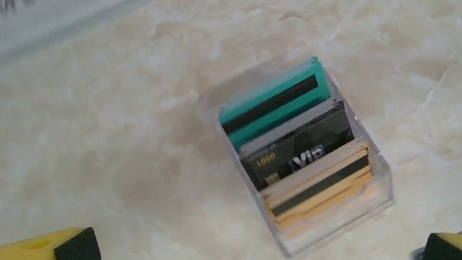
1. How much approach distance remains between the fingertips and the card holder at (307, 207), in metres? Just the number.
0.139
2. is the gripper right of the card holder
no
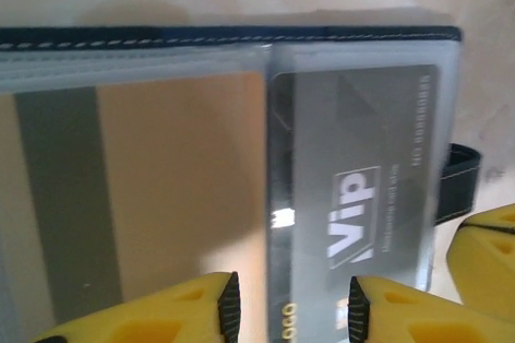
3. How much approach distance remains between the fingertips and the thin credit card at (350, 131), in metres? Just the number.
0.037
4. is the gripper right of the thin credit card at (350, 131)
no
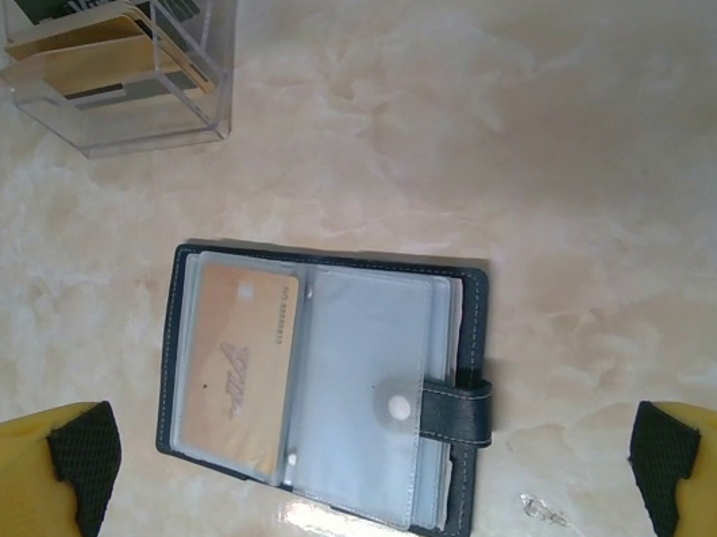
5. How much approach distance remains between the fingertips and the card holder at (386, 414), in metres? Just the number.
0.086
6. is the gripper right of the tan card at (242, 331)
yes
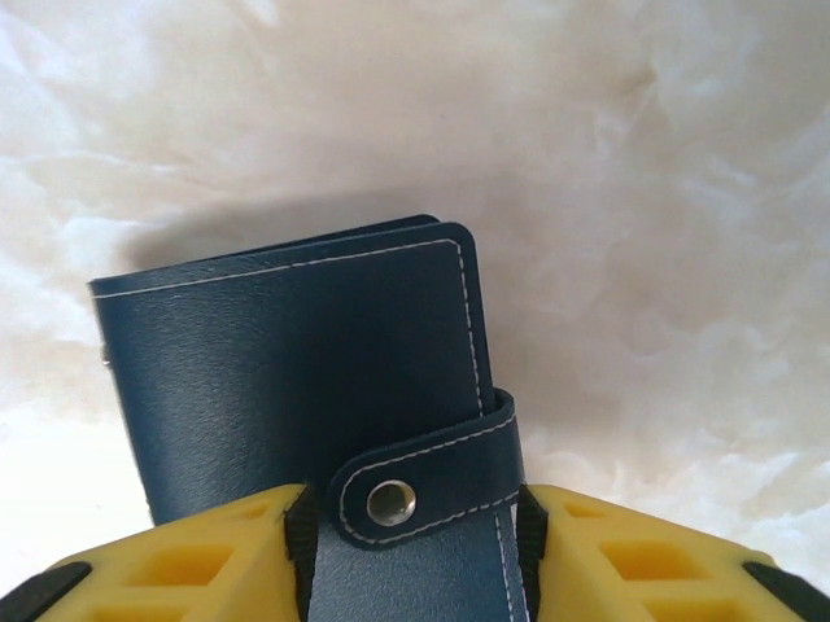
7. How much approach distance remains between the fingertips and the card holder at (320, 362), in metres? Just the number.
0.013
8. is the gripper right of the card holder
yes
